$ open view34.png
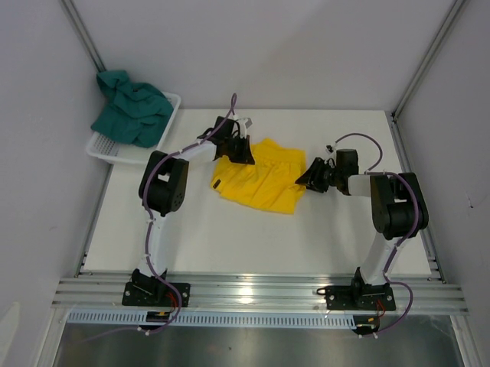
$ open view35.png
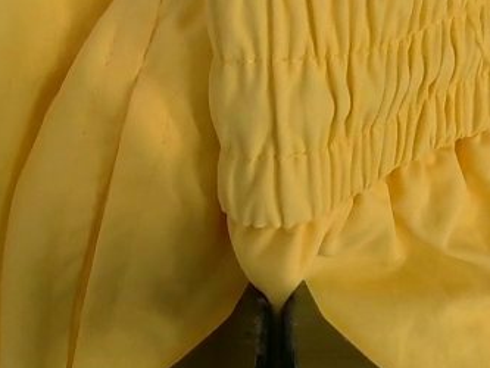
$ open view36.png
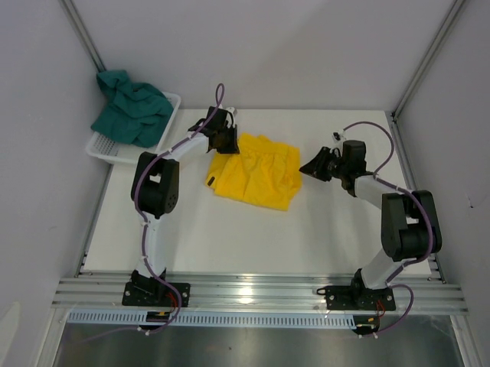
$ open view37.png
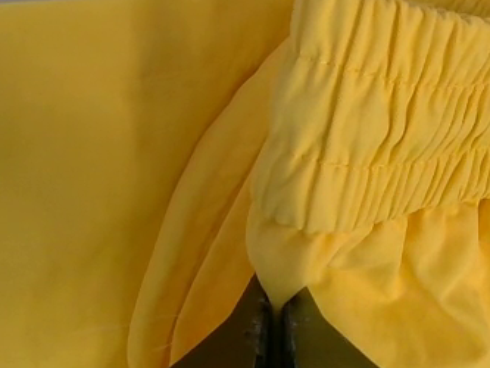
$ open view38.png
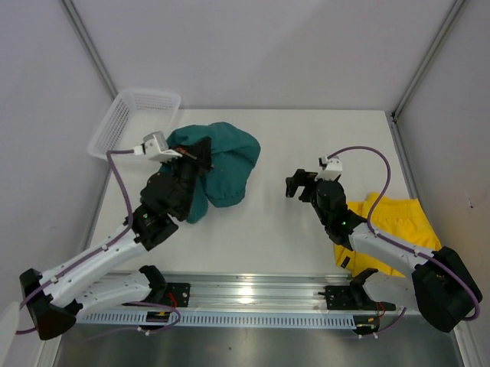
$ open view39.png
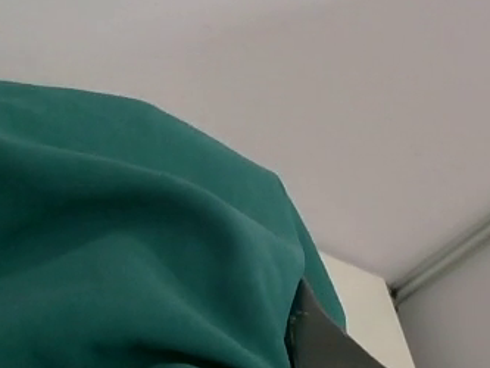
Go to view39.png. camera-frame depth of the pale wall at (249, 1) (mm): 609
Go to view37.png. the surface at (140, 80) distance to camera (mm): 180
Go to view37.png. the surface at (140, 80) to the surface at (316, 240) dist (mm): 77
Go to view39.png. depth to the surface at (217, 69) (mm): 662
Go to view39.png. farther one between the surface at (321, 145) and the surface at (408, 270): surface at (408, 270)
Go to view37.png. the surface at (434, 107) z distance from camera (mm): 154
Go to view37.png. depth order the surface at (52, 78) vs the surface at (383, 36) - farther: surface at (52, 78)
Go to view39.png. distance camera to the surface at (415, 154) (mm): 794
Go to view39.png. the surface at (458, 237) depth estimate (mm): 936
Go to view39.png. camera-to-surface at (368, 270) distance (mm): 970
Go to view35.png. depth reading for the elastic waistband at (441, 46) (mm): 147
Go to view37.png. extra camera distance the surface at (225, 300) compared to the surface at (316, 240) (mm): 24
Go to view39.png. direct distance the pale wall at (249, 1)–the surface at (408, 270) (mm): 584
